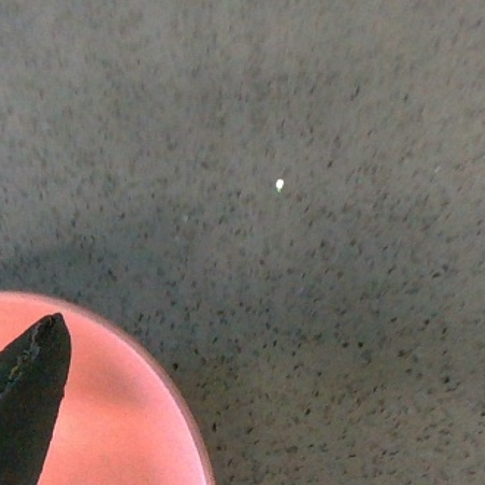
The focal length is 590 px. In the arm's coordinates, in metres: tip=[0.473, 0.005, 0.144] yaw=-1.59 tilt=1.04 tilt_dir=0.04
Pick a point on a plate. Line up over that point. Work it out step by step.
Plate: pixel (127, 473)
Where the gripper would land: (288, 424)
Error right in the image ≈ -0.055 m
Error up in the image ≈ -0.016 m
Image right, in the arm's axes = (cos(yaw), sin(yaw)) = (cos(-1.59), sin(-1.59)) = (-0.019, -1.000)
Image up, in the arm's axes = (-sin(yaw), cos(yaw)) = (1.000, -0.019)
Move = error right × image right + error up × image up = -0.055 × (-0.019, -1.000) + (-0.016) × (1.000, -0.019) = (-0.015, 0.055) m
Target = tip + move = (0.473, 0.005) + (-0.015, 0.055) = (0.458, 0.060) m
Length of the move = √((-0.015)² + 0.055²) = 0.057 m
Lined up before moving (within 0.02 m)? 0.057 ≥ 0.02, so no
